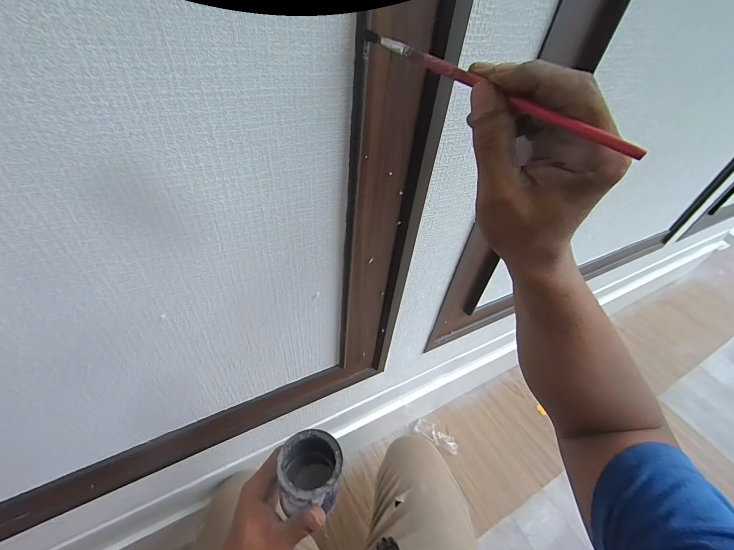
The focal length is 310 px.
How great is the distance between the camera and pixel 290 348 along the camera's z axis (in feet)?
1.474

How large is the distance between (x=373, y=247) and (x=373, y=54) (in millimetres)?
208

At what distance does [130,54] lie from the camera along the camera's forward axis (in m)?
0.184

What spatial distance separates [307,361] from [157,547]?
663 millimetres

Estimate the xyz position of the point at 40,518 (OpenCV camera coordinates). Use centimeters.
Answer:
(-45.1, 33.6, 43.2)

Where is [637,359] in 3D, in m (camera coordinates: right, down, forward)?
(1.030, 0.320, 1.193)

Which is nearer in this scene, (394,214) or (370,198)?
(370,198)

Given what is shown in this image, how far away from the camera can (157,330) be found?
1.043 feet

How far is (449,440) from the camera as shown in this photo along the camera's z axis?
914 mm

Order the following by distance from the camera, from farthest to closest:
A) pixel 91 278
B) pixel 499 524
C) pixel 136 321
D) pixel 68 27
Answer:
pixel 499 524
pixel 136 321
pixel 91 278
pixel 68 27

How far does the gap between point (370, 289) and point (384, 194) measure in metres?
0.152

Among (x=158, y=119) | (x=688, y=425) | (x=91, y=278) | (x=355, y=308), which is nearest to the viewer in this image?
(x=158, y=119)

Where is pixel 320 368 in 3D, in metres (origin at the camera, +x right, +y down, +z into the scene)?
(-0.078, 0.156, 0.527)

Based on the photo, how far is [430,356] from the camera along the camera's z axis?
0.725 metres

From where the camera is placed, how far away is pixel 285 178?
279 mm

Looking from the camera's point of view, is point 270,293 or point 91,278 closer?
point 91,278

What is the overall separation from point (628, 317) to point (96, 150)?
177.6 cm

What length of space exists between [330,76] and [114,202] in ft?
0.613

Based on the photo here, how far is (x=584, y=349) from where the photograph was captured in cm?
26.3

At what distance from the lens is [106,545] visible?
56.4 cm

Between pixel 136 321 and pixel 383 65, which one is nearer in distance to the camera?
pixel 383 65

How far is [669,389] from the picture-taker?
3.635ft

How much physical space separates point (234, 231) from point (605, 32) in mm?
435
